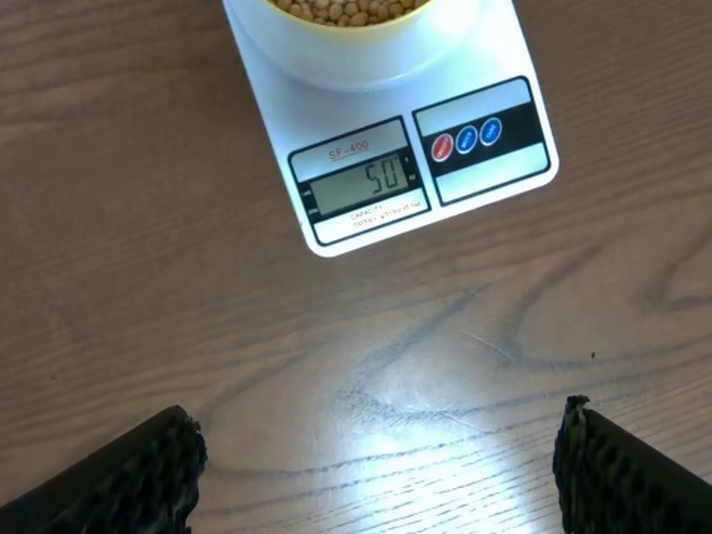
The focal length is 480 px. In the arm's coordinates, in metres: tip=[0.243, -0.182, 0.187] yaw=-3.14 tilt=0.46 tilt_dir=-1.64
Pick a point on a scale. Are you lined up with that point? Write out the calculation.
Scale: at (401, 155)
Where the gripper would land: (366, 324)
Offset right in the image ~ 0.018 m
Offset up in the image ~ 0.097 m
Image right, in the arm's axes = (cos(yaw), sin(yaw)) = (cos(-3.14), sin(-3.14)) = (-1.000, -0.002)
Image up, in the arm's axes = (-sin(yaw), cos(yaw)) = (0.002, -1.000)
Move = offset right * image right + offset up * image up = 0.018 * (-1.000, -0.002) + 0.097 * (0.002, -1.000) = (-0.018, -0.097) m
New position = tip + move = (0.243, -0.182) + (-0.018, -0.097) = (0.225, -0.279) m
Length of the move = sqrt((-0.018)**2 + (-0.097)**2) = 0.099 m
Lined up (within 0.02 m)? 0.099 >= 0.02, so no
